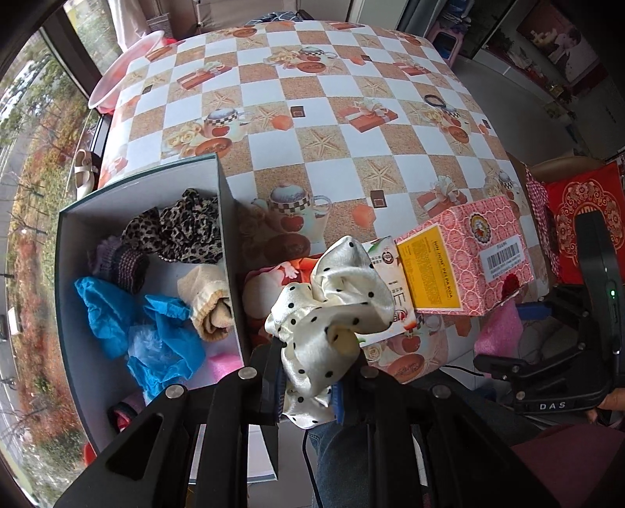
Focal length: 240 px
is pixel (446,99) behind pixel (276,243) depth-wise
True or false?

true

What is the depth value of pixel (253,245)?

272 mm

What is the depth value of pixel (432,332)?

271 mm

Depth check: is pixel (449,439) in front of pixel (450,245) from the camera's point of view? True or false?

true

Calculate the distance from pixel (449,439) to pixel (446,99).

569 mm

